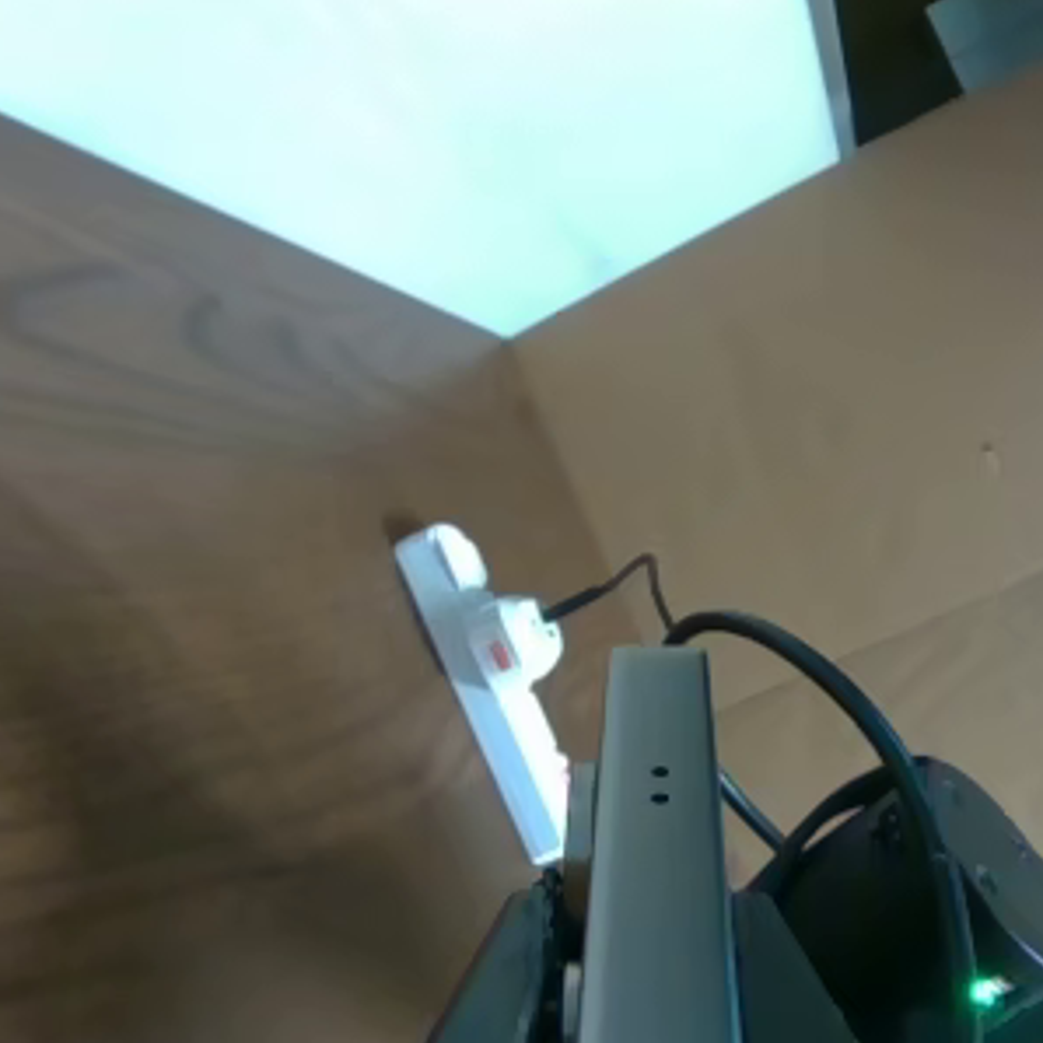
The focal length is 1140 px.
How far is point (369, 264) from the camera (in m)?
0.808
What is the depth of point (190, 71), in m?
0.522
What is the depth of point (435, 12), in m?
0.557
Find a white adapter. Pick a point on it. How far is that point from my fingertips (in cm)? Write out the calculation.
Where the fingertips would meet: pixel (666, 953), depth ≈ 9.5 cm
White adapter: pixel (495, 638), depth ≈ 64.3 cm
Ahead = object depth - fingertip depth = 64.3 - 9.5 = 54.8 cm
Right of the fingertips ≈ -10.2 cm
Down from the fingertips ≈ 1.6 cm
Distance = √(ahead² + right² + down²) = √(54.8² + (-10.2)² + 1.6²) = 55.8 cm
